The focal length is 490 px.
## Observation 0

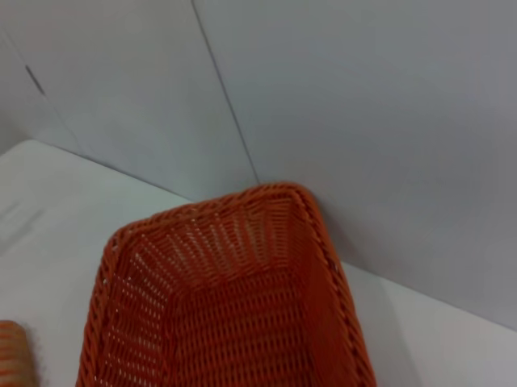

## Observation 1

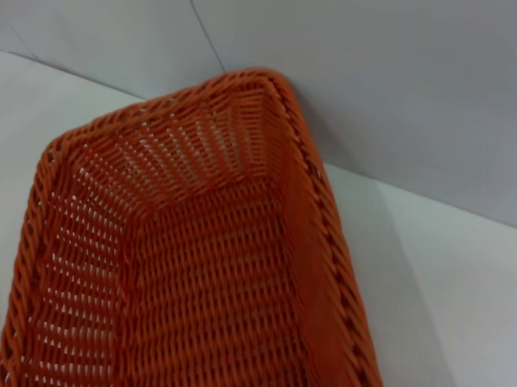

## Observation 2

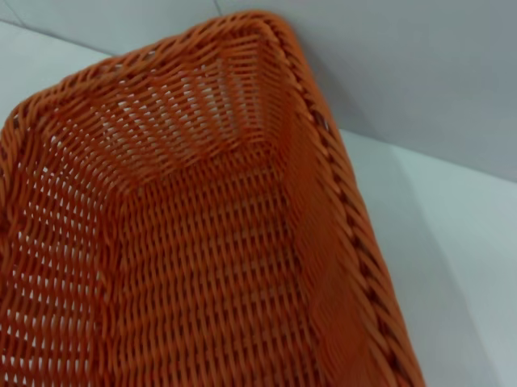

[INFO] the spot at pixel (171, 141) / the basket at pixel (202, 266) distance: 95 mm.
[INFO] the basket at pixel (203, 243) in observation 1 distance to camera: 372 mm.
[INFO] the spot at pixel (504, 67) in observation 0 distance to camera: 240 mm.
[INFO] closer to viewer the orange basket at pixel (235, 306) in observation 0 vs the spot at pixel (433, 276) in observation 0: The spot at pixel (433, 276) in observation 0.
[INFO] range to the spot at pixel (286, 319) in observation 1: 320 mm.
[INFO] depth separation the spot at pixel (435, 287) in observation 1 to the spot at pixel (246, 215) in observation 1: 71 mm.
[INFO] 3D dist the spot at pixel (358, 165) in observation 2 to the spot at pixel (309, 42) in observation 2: 87 mm.
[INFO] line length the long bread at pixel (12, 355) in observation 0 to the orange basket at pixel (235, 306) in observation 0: 217 mm.
